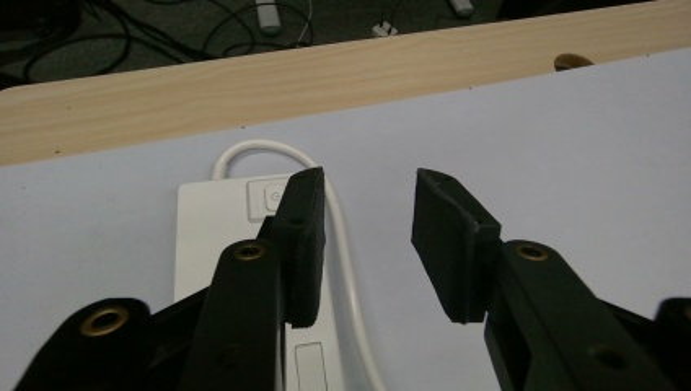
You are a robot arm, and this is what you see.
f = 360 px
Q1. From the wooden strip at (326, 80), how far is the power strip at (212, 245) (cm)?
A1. about 20 centimetres

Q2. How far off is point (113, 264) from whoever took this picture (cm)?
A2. about 22 centimetres

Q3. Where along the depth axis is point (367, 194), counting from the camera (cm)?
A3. about 26 centimetres

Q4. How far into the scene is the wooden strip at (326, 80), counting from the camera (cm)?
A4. about 33 centimetres

